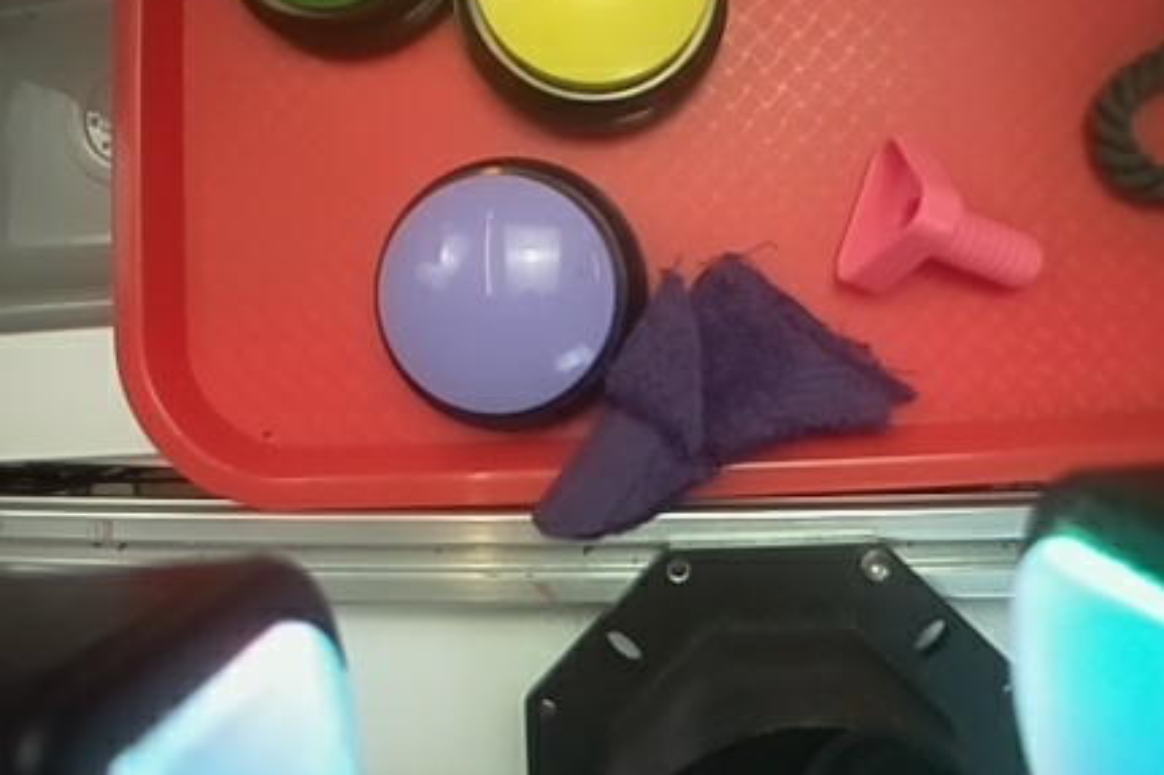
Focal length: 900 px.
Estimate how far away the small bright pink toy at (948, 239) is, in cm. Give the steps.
True size ≈ 6.2 cm
Edges: (853, 206), (1042, 272)
Apparent size = √((1042 − 853)² + (272 − 206)²) = 200 px
Depth = focal length × true size ÷ apparent size = 900 × 6.2 ÷ 200 = 27.9 cm
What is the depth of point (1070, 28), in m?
0.29
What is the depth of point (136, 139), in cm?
27.8
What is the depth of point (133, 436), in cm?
28.6
